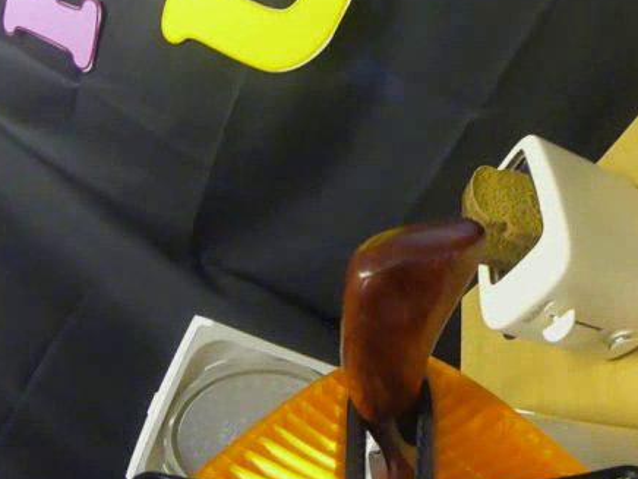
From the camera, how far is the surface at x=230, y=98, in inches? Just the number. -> 31.3
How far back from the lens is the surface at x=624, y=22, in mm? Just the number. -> 497
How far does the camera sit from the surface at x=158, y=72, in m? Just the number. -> 0.804
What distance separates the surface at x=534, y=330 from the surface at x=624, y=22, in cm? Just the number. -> 51.0
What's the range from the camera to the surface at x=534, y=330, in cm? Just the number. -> 38.6
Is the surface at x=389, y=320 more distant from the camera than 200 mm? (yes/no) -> No
